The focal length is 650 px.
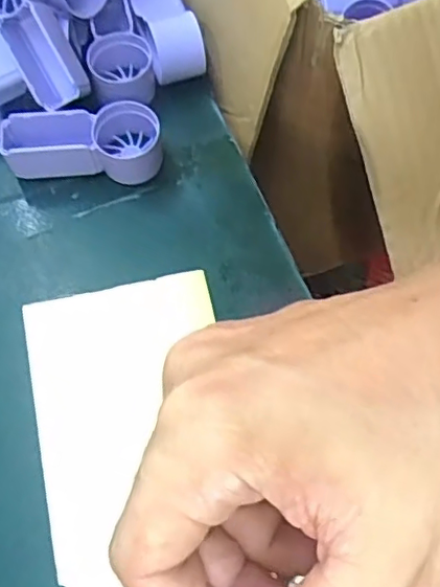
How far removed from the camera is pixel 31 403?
13.92 inches

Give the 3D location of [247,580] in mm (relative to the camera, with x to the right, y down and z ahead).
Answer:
(8, 83, 185)

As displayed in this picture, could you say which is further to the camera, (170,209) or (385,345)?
(170,209)

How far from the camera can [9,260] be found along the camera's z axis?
0.392 m

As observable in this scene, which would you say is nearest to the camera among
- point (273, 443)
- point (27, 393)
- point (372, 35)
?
point (273, 443)

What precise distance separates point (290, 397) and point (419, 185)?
23.7 cm

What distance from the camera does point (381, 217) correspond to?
354 millimetres

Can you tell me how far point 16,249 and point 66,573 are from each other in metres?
0.189

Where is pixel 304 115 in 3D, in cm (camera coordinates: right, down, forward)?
(5.4, -11.2, 41.6)

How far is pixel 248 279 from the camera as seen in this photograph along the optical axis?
1.267 feet

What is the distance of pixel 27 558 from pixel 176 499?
0.217m

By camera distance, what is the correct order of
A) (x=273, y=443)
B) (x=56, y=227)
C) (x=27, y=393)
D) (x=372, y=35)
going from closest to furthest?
(x=273, y=443)
(x=372, y=35)
(x=27, y=393)
(x=56, y=227)

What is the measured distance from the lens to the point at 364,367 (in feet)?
0.490

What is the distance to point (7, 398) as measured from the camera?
356 mm

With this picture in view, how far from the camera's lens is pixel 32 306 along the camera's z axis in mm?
379

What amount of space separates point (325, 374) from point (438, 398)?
0.085 feet

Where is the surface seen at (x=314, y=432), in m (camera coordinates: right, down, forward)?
(0.021, 0.031, 0.144)

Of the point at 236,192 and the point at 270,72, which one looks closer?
the point at 270,72

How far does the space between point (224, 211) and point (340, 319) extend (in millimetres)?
246

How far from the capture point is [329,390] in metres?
0.146

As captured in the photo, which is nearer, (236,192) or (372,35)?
(372,35)

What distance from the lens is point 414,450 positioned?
14.5 centimetres

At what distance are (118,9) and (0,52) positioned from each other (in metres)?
0.101
